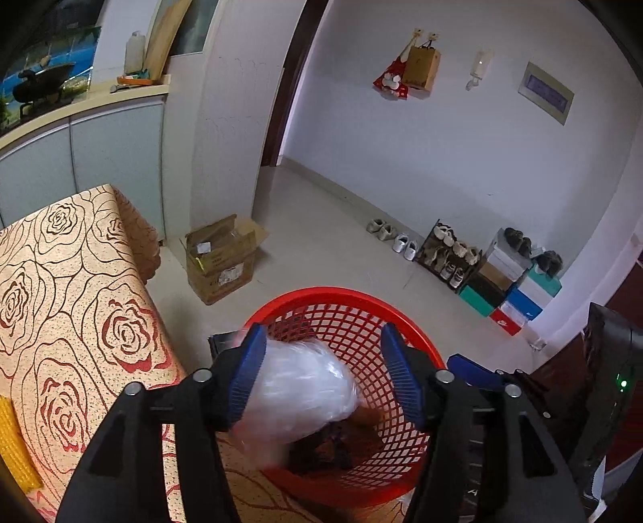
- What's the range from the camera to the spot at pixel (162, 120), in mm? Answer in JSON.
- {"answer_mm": 668}
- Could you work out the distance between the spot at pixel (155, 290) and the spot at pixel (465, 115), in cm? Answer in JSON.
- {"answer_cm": 200.7}
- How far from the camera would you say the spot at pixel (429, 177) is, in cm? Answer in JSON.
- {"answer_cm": 154.7}
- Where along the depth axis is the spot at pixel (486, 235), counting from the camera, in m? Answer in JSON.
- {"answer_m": 1.454}
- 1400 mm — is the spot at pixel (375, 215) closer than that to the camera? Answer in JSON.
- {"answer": false}
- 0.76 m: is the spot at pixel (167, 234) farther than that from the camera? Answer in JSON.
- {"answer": true}
